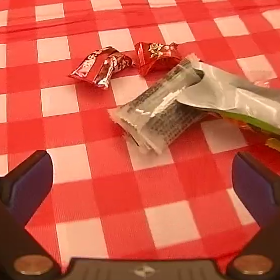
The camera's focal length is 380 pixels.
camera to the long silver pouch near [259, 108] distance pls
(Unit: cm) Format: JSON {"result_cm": 24}
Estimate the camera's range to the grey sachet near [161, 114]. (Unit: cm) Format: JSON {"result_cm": 25}
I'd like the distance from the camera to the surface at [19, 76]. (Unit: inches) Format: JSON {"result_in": 11}
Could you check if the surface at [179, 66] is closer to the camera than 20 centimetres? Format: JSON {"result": false}
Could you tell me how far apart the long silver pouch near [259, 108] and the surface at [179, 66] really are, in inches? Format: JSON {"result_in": 3}
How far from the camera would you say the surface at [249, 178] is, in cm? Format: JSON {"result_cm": 12}
